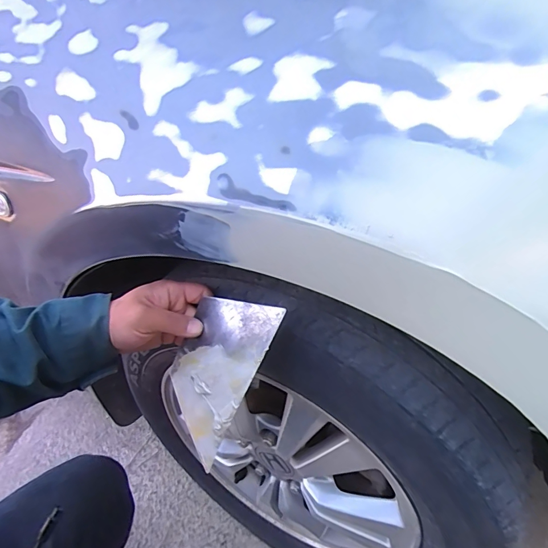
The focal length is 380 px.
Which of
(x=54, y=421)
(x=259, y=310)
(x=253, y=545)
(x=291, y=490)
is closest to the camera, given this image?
(x=259, y=310)

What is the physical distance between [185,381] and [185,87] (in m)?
0.291

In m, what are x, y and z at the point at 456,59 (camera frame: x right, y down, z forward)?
(0.127, -0.149, 0.260)

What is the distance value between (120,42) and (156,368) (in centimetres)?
43.5

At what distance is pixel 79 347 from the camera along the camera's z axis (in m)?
0.386

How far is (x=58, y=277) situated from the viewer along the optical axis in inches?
19.17

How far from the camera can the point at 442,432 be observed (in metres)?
0.353

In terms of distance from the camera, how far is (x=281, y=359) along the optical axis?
16.00 inches

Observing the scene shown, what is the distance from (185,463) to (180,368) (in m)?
0.425

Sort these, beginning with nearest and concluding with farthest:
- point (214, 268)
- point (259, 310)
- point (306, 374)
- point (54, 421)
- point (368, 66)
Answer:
point (368, 66), point (259, 310), point (306, 374), point (214, 268), point (54, 421)

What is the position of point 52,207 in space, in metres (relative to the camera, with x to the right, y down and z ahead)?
(-0.254, -0.077, 0.431)

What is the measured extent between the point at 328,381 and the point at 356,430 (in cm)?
6.9

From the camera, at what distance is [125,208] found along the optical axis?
356 mm

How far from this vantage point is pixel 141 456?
94.6 centimetres

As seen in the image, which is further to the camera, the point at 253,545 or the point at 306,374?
the point at 253,545

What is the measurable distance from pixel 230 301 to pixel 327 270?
13.0 centimetres

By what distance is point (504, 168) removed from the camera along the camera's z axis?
241 millimetres

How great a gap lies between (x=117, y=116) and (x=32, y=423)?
3.536ft

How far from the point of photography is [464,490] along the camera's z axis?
0.362 meters

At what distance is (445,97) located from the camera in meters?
0.258

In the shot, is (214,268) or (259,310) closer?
(259,310)

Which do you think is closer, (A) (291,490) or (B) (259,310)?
(B) (259,310)

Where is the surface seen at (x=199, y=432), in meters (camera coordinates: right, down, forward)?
(-0.076, 0.163, 0.385)
